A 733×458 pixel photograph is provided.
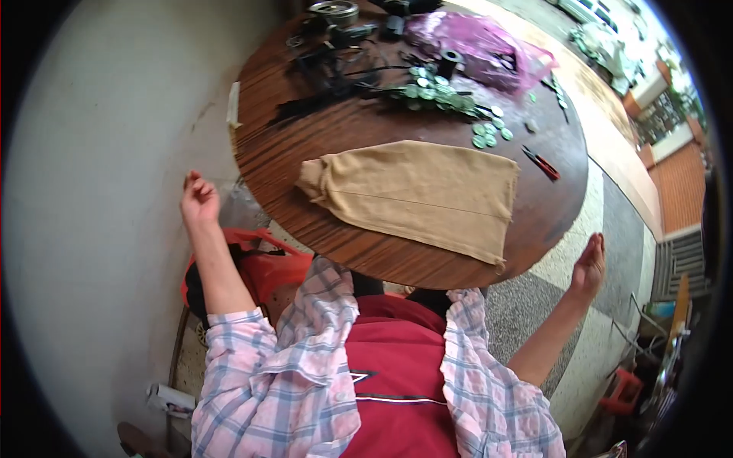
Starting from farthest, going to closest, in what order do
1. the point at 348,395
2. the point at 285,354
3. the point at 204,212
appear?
the point at 204,212 → the point at 285,354 → the point at 348,395

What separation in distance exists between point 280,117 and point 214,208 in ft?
0.658

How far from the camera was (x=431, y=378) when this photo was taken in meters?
0.210

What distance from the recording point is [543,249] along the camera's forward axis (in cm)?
32.4

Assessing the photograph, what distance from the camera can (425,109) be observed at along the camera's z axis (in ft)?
1.198

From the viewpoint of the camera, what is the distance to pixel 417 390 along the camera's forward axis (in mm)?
195

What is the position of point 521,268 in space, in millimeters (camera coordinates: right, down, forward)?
(267, 73, 322)

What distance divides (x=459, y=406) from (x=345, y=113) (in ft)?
1.483

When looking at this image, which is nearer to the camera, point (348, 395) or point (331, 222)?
point (348, 395)

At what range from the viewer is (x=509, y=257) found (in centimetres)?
32.3

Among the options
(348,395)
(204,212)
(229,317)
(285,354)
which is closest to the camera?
(348,395)

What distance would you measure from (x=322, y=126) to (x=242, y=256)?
40.6 centimetres

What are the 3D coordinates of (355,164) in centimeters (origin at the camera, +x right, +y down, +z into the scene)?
(-0.9, -9.1, 34.9)

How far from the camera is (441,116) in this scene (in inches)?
14.45

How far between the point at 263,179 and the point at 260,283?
1.204 feet

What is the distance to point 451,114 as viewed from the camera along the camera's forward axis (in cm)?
36.8

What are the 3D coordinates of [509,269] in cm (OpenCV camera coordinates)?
(24.1, 7.3, 32.2)

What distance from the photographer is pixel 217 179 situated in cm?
87.5

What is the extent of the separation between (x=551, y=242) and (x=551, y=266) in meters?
1.001

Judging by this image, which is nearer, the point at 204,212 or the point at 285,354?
the point at 285,354

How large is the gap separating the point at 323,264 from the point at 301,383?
0.936 ft

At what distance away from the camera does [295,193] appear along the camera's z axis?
35.3 centimetres
